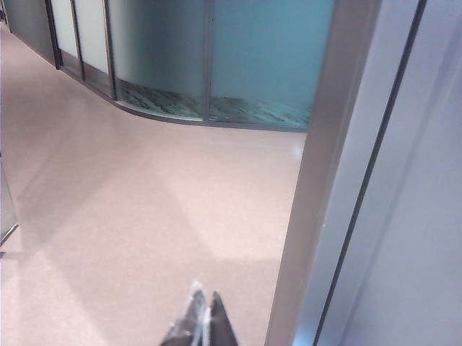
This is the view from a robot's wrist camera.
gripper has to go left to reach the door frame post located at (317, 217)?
no
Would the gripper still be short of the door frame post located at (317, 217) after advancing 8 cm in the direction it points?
yes
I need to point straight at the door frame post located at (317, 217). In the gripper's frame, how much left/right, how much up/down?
right: 7.9 cm / down: 9.5 cm
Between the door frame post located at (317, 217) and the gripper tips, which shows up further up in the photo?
the door frame post located at (317, 217)
